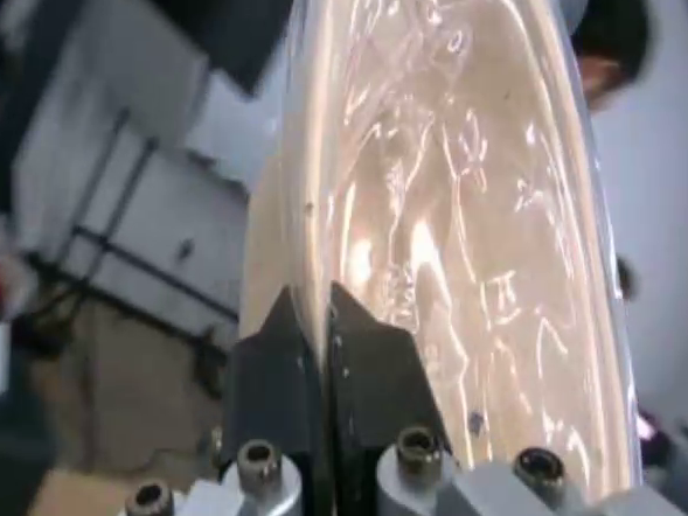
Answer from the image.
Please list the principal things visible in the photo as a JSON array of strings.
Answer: ["gripper with dark jaws", "shiny transparent plastic item", "metal bolts", "dark metal frame", "person's head"]
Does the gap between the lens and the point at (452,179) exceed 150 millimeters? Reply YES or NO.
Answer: YES
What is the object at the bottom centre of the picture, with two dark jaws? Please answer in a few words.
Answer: A robotic gripper
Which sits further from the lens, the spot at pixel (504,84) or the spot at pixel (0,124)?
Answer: the spot at pixel (0,124)
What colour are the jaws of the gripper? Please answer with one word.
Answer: Black
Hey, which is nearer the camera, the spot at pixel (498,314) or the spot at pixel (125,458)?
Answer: the spot at pixel (498,314)
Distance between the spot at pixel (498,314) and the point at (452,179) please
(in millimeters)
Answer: 39 millimeters
